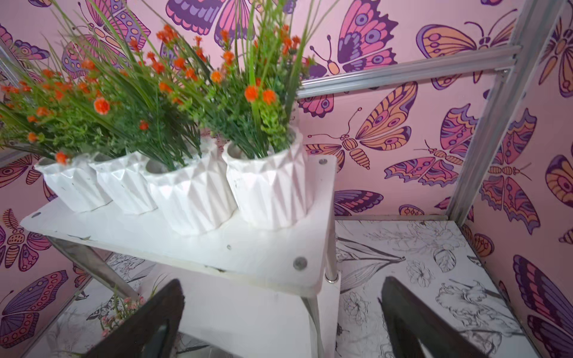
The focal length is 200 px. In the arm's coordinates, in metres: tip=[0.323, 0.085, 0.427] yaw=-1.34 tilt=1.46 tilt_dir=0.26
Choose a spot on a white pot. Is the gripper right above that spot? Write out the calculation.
White pot: pixel (122, 180)
Where the gripper would land: below the picture
Error right in the picture ≈ -0.212 m
Error up in the picture ≈ 0.159 m
Picture right, in the arm's axes = (cos(yaw), sin(yaw)) = (cos(-1.34), sin(-1.34)) = (0.229, -0.973)
Picture up, in the arm's axes = (-sin(yaw), cos(yaw)) = (0.973, 0.229)
Move = error right × picture right + error up × picture up = -0.212 × (0.229, -0.973) + 0.159 × (0.973, 0.229) = (0.106, 0.243) m
New position = tip + move = (0.323, 0.085) + (0.106, 0.243) = (0.429, 0.328) m
Distance to move = √(0.106² + 0.243²) = 0.265 m
Lined up (within 0.02 m)? 0.265 ≥ 0.02, so no
